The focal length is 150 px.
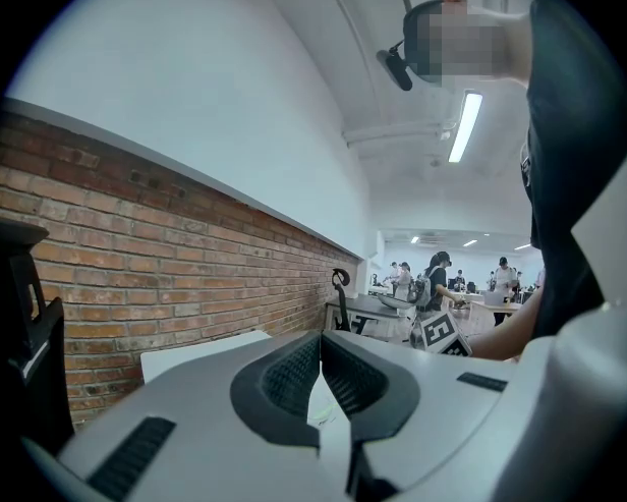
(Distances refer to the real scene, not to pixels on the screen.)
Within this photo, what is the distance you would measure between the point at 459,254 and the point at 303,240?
5.33 metres

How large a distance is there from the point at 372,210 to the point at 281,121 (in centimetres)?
276.9

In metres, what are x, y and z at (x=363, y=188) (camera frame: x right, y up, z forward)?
(0.933, 1.161, 2.667)

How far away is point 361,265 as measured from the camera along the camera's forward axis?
3.07m

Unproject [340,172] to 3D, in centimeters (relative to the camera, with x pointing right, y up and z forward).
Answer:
(30.2, 88.9, 161.3)

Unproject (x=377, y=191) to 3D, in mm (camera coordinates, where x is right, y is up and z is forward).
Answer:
(1386, 1298, 3094)

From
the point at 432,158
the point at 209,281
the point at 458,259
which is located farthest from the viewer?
the point at 458,259

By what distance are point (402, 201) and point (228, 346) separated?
3.50 m

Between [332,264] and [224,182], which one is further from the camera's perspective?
[332,264]

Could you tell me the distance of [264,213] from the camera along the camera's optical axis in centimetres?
89.4

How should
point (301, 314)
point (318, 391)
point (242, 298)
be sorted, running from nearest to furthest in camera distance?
point (318, 391) < point (242, 298) < point (301, 314)

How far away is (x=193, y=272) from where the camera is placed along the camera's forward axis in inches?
21.87

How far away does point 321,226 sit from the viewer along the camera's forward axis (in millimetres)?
1278

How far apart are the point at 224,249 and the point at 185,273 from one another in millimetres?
209

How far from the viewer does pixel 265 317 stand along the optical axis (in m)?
0.93

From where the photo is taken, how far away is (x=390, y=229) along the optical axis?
2959 mm

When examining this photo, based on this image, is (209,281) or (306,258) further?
(306,258)

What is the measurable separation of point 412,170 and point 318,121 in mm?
2445

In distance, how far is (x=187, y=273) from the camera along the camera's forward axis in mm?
533

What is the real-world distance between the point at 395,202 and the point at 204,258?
3.35 meters

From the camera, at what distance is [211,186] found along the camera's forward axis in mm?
553

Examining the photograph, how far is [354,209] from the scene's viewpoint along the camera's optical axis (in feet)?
7.03

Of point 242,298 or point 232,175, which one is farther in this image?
point 242,298
